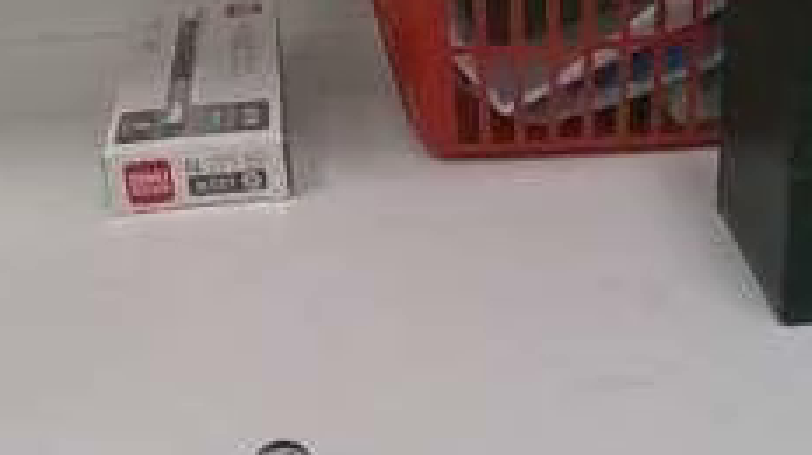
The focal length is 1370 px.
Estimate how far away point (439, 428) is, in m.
0.321
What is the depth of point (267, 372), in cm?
34.9
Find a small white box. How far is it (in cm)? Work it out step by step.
Position in the image: (201, 141)
Endpoints: (115, 111), (282, 98)
Apparent size = √((282 − 115)² + (111 − 98)²) = 168 px
Real size ≈ 5.7 cm
Distance = focal length × real size / apparent size = 1370 × 5.7 / 168 = 46.5 cm
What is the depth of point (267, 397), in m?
0.339
